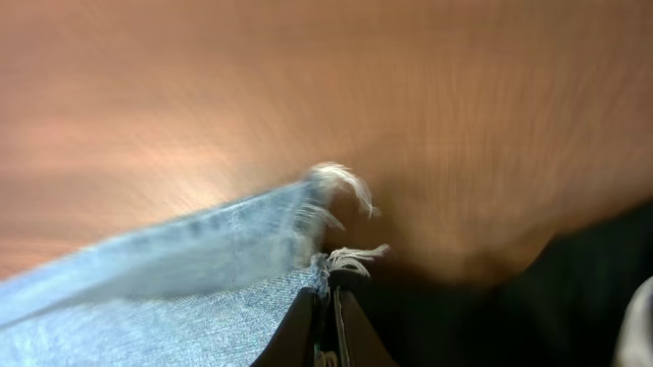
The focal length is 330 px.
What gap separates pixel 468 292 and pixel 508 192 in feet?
0.16

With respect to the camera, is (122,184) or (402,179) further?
(122,184)

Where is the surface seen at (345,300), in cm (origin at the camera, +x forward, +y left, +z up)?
(8.1, -0.5, -2.9)

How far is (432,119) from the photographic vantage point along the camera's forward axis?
167 millimetres

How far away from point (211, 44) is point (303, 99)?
3.36 inches

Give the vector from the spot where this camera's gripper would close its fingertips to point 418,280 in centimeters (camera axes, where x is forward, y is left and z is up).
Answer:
(6.1, -4.5, -1.2)

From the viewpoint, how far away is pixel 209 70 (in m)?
0.22

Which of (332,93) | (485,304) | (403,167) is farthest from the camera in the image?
(332,93)

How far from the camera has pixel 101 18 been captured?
27.1 cm

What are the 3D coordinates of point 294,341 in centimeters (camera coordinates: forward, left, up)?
(6.2, 0.5, -3.0)

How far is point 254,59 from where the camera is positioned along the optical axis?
21.0 centimetres

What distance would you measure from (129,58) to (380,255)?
0.24 m

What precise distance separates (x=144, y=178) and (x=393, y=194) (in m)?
0.17

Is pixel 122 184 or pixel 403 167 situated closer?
pixel 403 167

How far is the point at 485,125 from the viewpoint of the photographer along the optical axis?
157 millimetres

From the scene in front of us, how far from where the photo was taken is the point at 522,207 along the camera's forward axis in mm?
146

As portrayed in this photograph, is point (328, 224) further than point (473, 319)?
Yes

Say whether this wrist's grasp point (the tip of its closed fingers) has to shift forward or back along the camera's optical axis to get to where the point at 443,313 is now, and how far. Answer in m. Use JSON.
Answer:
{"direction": "forward", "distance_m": 0.055}

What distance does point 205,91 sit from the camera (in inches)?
8.64

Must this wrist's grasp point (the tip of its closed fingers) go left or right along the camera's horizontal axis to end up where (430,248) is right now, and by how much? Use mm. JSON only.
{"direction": "right", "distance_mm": 51}

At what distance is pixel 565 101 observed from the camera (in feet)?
0.48

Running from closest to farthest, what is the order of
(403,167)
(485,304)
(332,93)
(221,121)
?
(485,304) → (403,167) → (332,93) → (221,121)

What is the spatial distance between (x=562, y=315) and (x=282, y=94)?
0.576 ft

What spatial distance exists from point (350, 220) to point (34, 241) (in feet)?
0.82

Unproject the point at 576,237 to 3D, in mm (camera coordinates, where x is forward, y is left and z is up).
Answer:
(137, -106, -23)

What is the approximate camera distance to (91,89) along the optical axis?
26.0cm

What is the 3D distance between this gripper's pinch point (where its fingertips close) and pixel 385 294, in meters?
0.07
